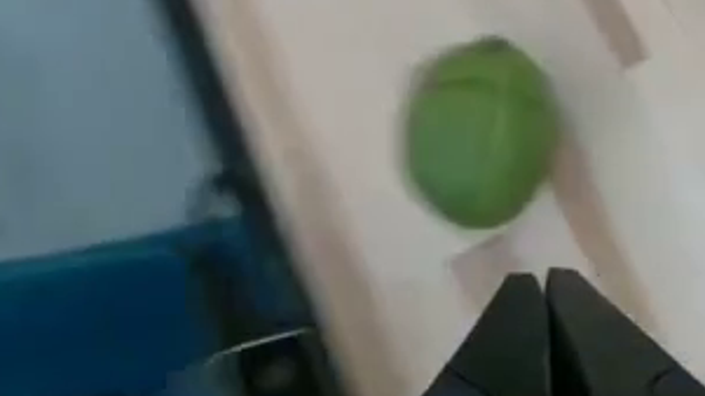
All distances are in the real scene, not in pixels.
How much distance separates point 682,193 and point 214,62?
177mm

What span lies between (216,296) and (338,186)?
0.054 m

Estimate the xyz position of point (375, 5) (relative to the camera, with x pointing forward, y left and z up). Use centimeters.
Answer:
(25.2, -0.9, 6.4)

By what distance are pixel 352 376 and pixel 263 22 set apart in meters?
0.129

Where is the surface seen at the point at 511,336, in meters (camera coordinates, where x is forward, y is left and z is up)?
(0.082, -0.018, -0.015)

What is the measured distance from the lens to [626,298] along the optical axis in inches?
8.20

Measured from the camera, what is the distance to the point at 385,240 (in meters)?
0.254

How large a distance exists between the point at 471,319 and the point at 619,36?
9.7 centimetres

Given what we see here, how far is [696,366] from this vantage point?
198 millimetres

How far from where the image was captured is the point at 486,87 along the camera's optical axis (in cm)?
19.8

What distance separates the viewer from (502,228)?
0.230 metres

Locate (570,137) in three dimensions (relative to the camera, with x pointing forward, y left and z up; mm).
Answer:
(216, -64, 18)

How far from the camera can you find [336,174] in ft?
0.866

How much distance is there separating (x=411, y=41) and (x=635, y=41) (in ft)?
0.240

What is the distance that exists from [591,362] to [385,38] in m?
0.190

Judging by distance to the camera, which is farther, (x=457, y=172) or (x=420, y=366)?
(x=420, y=366)

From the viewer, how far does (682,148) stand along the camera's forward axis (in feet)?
0.648

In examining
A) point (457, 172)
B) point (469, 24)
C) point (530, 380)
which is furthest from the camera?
point (469, 24)

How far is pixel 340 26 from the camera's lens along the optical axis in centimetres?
26.0

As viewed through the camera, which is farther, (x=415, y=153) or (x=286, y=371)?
(x=286, y=371)

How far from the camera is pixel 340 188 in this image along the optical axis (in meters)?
0.263

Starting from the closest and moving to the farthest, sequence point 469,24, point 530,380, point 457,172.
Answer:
point 530,380, point 457,172, point 469,24

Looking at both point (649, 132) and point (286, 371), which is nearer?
point (649, 132)
